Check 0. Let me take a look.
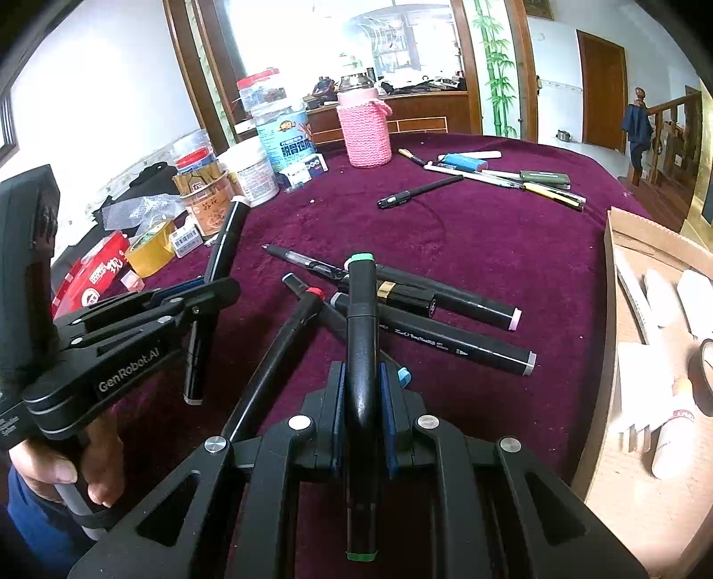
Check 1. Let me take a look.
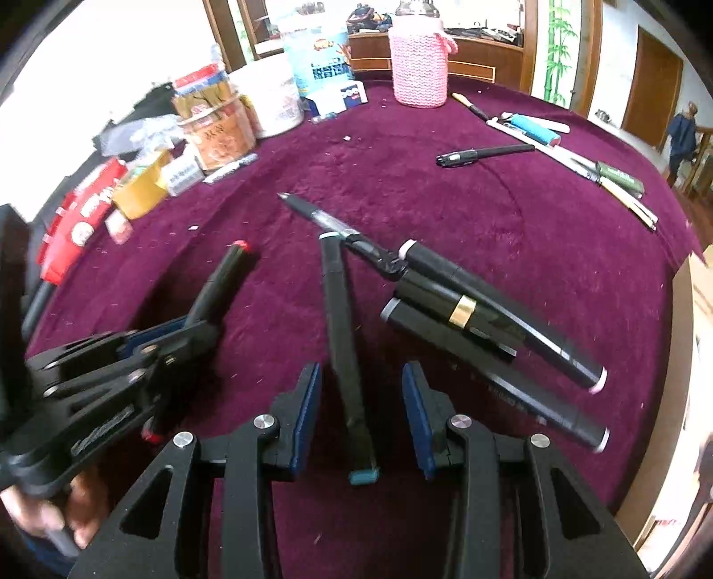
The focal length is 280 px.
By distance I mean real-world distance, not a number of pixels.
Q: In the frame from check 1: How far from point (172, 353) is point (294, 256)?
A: My estimate is 10.3 cm.
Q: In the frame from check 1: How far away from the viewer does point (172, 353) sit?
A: I'd estimate 11.5 cm.
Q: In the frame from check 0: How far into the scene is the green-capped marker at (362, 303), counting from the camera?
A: The camera is 12.4 cm from the green-capped marker at (362, 303).
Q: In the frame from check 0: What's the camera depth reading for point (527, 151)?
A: Approximately 40.2 cm.
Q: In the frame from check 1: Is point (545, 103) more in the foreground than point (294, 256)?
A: no
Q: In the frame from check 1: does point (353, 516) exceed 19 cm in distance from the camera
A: no
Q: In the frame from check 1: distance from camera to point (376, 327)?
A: Somewhere near 14.8 cm.
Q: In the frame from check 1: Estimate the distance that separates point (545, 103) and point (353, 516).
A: approx 59.5 cm
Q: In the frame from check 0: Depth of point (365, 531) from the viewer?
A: The depth is 7.7 cm.
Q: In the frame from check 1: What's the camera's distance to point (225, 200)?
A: I'd say 22.7 cm.
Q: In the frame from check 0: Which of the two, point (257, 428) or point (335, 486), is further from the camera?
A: Looks like point (257, 428).
